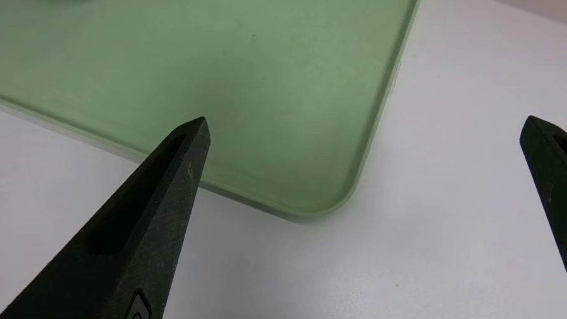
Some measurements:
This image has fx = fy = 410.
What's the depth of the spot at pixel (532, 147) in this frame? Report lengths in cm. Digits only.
10.2

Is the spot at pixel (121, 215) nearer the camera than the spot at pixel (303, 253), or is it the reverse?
spot at pixel (121, 215)

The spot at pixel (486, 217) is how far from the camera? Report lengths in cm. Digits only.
27.1

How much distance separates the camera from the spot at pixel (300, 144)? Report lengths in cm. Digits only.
28.7

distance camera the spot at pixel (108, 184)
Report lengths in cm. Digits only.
28.5

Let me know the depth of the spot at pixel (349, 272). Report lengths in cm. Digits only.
26.5

